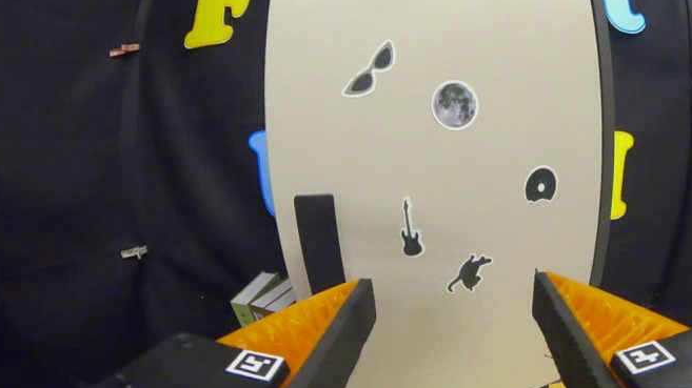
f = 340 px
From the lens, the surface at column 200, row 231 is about 0.994 metres away.
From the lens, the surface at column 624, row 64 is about 0.668 metres away.
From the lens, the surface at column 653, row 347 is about 0.057 metres away.
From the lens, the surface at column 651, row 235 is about 0.772 metres away.
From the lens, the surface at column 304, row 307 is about 0.137 metres away.
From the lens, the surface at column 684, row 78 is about 0.595 metres away.
